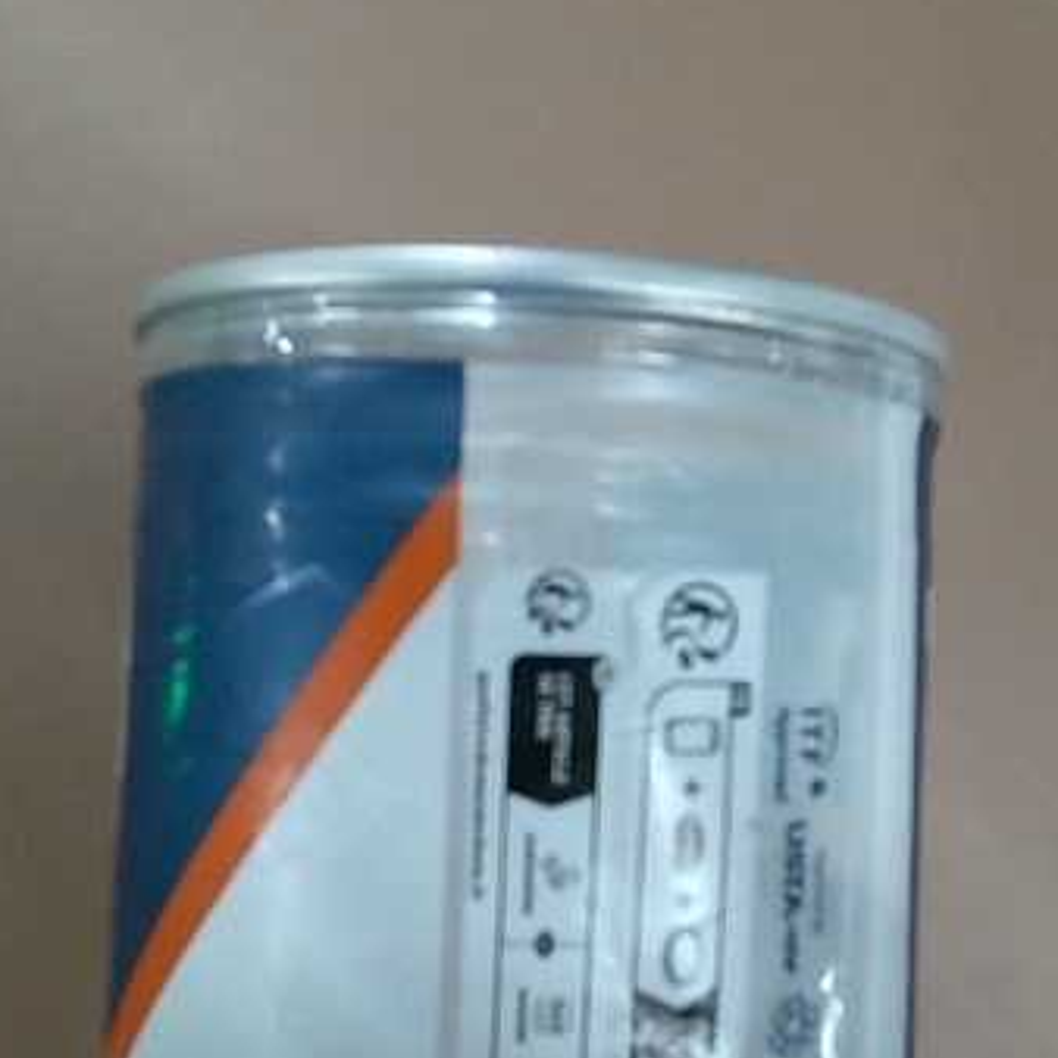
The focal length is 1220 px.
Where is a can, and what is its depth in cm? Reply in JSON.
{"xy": [511, 1037], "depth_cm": 8.9}
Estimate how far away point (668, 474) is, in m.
0.09
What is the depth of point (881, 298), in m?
0.30
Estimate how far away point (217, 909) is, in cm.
9.2
